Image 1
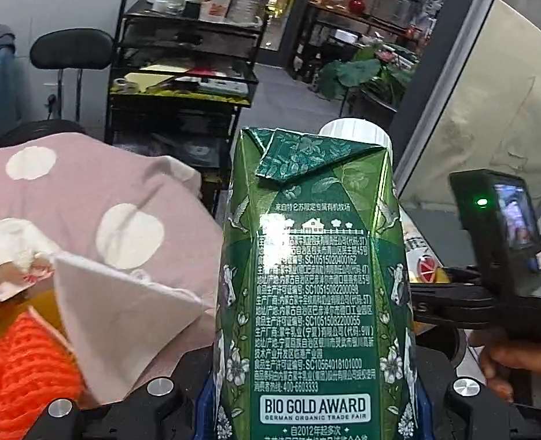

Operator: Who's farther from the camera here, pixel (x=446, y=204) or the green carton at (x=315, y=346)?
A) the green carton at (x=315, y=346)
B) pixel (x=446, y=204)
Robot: B
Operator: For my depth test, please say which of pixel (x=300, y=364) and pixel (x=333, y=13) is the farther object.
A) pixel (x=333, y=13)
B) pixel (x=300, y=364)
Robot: A
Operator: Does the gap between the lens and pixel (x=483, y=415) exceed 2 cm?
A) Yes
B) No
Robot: A
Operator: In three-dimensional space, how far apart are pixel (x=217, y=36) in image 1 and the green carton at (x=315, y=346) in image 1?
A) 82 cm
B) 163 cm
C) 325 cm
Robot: A
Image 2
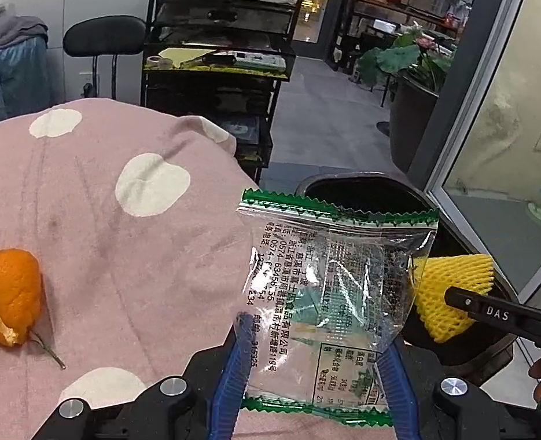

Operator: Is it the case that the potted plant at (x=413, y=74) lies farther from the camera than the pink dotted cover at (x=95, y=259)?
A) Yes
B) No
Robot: A
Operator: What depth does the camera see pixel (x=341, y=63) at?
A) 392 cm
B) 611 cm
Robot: A
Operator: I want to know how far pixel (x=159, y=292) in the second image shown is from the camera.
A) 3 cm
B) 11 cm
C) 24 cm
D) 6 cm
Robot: C
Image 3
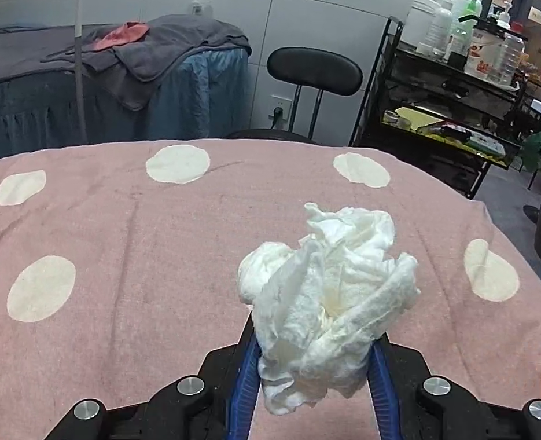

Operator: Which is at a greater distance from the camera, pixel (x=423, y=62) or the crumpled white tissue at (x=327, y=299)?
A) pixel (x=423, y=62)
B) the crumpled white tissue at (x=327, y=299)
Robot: A
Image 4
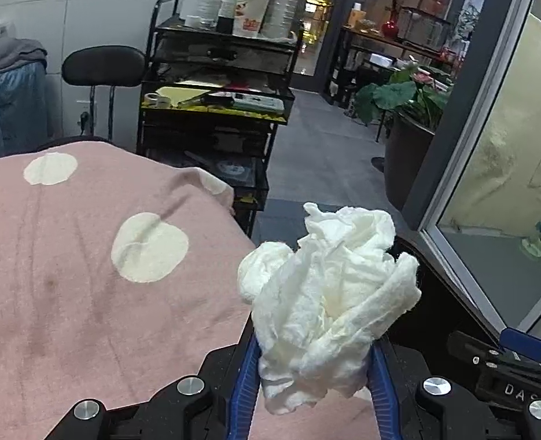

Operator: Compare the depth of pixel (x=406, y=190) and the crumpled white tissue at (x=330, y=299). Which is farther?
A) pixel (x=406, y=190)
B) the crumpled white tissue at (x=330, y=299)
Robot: A
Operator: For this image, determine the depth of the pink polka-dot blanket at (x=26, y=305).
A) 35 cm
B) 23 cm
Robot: B
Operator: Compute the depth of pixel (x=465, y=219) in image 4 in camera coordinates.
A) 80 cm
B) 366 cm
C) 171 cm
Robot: C
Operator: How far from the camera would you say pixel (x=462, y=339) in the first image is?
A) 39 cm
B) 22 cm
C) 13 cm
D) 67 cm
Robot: A
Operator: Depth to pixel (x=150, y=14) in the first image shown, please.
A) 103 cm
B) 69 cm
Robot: B
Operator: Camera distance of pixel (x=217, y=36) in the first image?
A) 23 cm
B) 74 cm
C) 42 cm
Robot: B
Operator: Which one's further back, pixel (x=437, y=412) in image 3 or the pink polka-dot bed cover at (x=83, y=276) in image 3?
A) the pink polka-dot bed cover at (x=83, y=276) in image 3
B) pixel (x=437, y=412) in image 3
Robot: A
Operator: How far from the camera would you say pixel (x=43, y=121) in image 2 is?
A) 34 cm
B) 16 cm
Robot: A
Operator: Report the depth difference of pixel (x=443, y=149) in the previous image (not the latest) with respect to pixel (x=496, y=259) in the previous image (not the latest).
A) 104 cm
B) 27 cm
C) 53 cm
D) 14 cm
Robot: C
